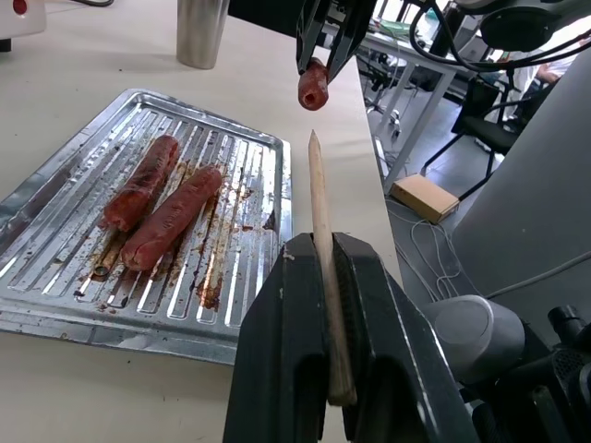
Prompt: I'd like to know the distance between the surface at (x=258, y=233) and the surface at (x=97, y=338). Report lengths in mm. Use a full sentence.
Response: The Euclidean distance from the surface at (x=258, y=233) to the surface at (x=97, y=338) measures 109 millimetres.

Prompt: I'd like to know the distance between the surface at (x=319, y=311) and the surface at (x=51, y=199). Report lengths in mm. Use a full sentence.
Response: The Euclidean distance from the surface at (x=319, y=311) to the surface at (x=51, y=199) measures 183 millimetres.

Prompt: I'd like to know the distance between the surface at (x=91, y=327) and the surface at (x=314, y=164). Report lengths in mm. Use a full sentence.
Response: The Euclidean distance from the surface at (x=91, y=327) to the surface at (x=314, y=164) measures 111 millimetres.

